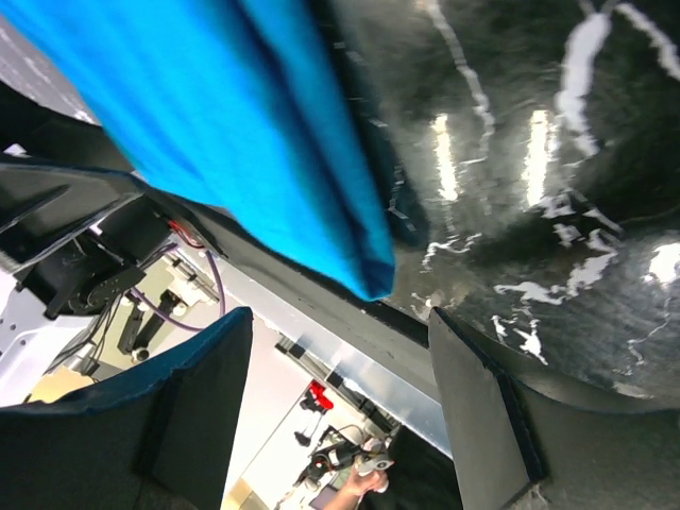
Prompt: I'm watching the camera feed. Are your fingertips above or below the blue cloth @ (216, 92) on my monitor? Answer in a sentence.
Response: The fingertips appear below the blue cloth @ (216, 92) in the photo.

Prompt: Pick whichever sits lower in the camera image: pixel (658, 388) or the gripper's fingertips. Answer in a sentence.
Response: In the camera image, pixel (658, 388) appears lower than the gripper's fingertips.

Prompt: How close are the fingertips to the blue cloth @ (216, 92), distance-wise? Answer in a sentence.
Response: Distance from the claw tips to the blue cloth is estimated at 8.1cm.

